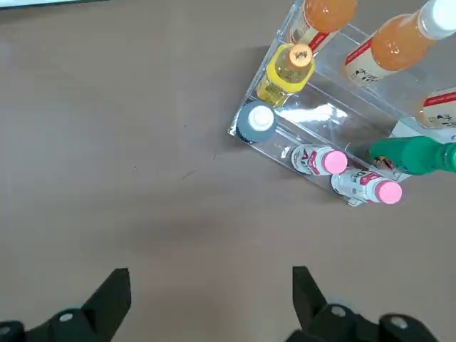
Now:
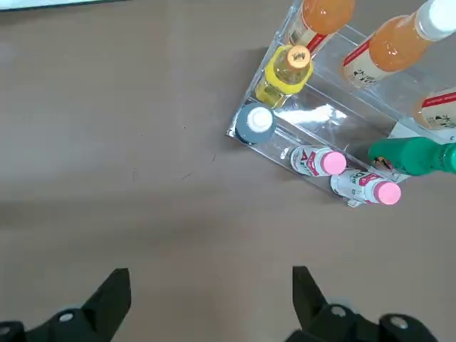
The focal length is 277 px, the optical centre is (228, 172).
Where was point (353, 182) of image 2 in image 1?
[354, 181]
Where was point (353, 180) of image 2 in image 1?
[353, 179]
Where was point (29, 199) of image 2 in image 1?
[30, 198]
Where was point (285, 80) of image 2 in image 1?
[286, 79]
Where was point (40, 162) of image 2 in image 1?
[40, 161]
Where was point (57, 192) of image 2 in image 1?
[57, 190]
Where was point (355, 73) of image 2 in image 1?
[357, 71]
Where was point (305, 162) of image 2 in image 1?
[306, 161]
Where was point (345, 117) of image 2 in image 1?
[346, 116]
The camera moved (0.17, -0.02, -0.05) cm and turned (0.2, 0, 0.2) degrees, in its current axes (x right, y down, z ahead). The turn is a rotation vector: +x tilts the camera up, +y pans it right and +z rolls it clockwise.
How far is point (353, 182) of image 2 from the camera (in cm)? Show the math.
Match in image 1: (354, 181)
Lens distortion: small
With the camera's turn undone = (354, 181) rotated by (-0.2, 0, -0.2) degrees = (354, 182)
Parallax in x = 354 - 353 = 1 px, too small to triangulate
Depth: about 54.2 cm
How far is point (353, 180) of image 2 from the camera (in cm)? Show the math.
Match in image 1: (353, 179)
Lens distortion: small
With the camera's turn undone = (353, 179) rotated by (-0.2, 0, -0.2) degrees = (353, 180)
Parallax in x = 353 - 353 = 0 px, too small to triangulate
Depth: about 54.6 cm
